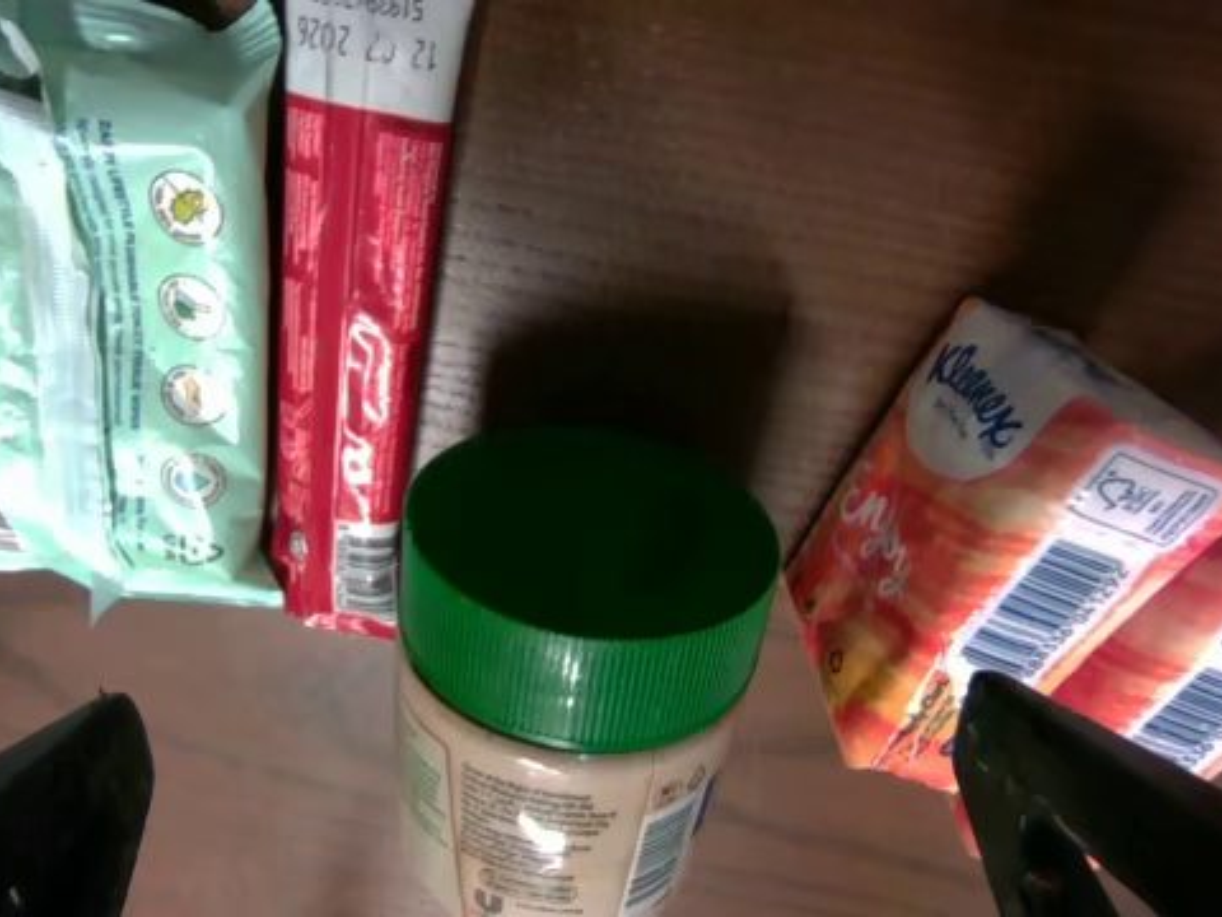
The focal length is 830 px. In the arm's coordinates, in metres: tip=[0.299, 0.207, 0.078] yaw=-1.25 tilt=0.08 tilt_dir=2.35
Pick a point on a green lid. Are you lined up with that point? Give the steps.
Green lid: pixel (589, 574)
Going straight down, the gripper lands at: (550, 590)
Gap right in the picture ≈ 0.006 m
Gap up in the picture ≈ -0.001 m
Picture right, in the arm's axes = (cos(yaw), sin(yaw)) = (cos(-1.25), sin(-1.25)) = (0.315, -0.949)
Picture up, in the arm's axes = (-sin(yaw), cos(yaw)) = (0.949, 0.315)
Move = gap right · picture right + gap up · picture up = 0.006 · (0.315, -0.949) + (-0.001) · (0.949, 0.315) = (0.001, -0.006) m
New position = tip + move = (0.299, 0.207) + (0.001, -0.006) = (0.300, 0.201) m
Distance to move = √(0.001² + (-0.006)²) = 0.006 m
Lined up (within 0.02 m)? 0.006 < 0.02, so yes
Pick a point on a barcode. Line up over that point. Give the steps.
Barcode: pixel (1078, 574)
Going straight down, the gripper lands at: (550, 590)
Gap right in the picture ≈ 0.079 m
Gap up in the picture ≈ 0.003 m
Picture right, in the arm's axes = (cos(yaw), sin(yaw)) = (cos(-1.25), sin(-1.25)) = (0.315, -0.949)
Picture up, in the arm's axes = (-sin(yaw), cos(yaw)) = (0.949, 0.315)
Move = gap right · picture right + gap up · picture up = 0.079 · (0.315, -0.949) + 0.003 · (0.949, 0.315) = (0.028, -0.074) m
New position = tip + move = (0.299, 0.207) + (0.028, -0.074) = (0.327, 0.133) m
Distance to move = √(0.028² + (-0.074)²) = 0.079 m
Lined up to begin with (within 0.02 m)? 0.079 ≥ 0.02, so no
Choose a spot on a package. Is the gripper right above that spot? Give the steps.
Package: pixel (1037, 492)
Going straight down, the gripper lands at: (550, 590)
Gap right in the picture ≈ 0.071 m
Gap up in the picture ≈ 0.015 m
Picture right, in the arm's axes = (cos(yaw), sin(yaw)) = (cos(-1.25), sin(-1.25)) = (0.315, -0.949)
Picture up, in the arm's axes = (-sin(yaw), cos(yaw)) = (0.949, 0.315)
Move = gap right · picture right + gap up · picture up = 0.071 · (0.315, -0.949) + 0.015 · (0.949, 0.315) = (0.037, -0.063) m
New position = tip + move = (0.299, 0.207) + (0.037, -0.063) = (0.336, 0.144) m
Distance to move = √(0.037² + (-0.063)²) = 0.073 m
Lined up (within 0.02 m)? 0.073 ≥ 0.02, so no
